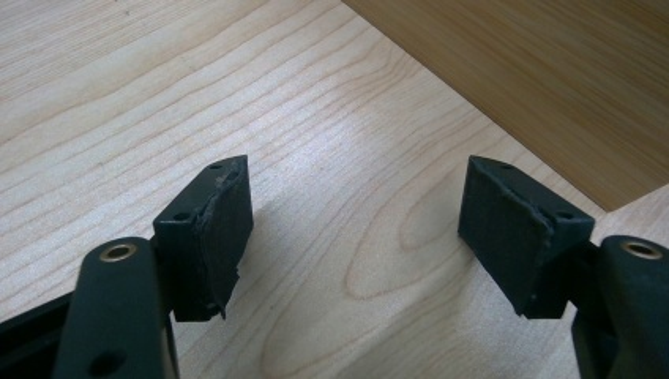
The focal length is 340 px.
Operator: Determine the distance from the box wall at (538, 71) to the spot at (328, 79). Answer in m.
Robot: It comes to 0.069 metres.
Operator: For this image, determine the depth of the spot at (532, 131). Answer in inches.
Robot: It's 4.4 inches away.
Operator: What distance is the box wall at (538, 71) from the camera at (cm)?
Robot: Somewhere near 9.8 centimetres.
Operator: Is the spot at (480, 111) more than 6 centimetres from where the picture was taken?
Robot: yes
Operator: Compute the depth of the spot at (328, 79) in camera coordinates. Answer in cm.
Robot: 12.9 centimetres.
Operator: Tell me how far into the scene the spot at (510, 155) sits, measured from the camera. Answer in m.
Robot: The camera is 0.116 metres from the spot at (510, 155).
